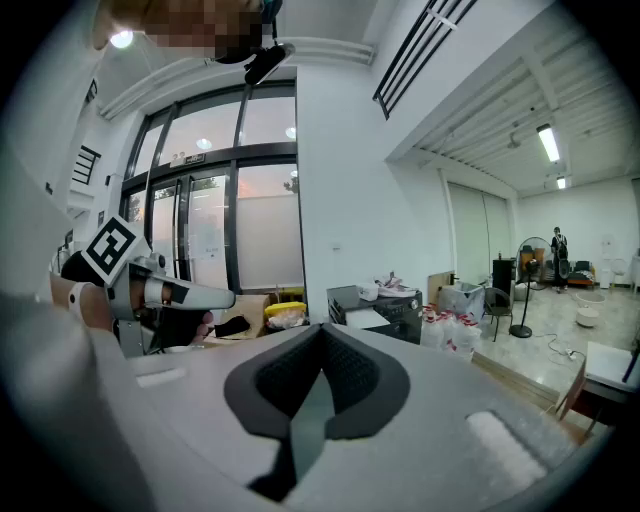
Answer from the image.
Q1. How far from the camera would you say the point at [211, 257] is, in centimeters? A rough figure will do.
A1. I'd say 180 cm.

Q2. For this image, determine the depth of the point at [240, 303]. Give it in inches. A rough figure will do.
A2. Roughly 56 in from the viewpoint.

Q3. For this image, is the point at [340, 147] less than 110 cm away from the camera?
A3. No.

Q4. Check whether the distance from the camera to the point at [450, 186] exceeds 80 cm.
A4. Yes.

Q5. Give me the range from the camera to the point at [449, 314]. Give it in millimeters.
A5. 1310 mm or so.

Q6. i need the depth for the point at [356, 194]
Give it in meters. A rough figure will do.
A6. Approximately 1.70 m.

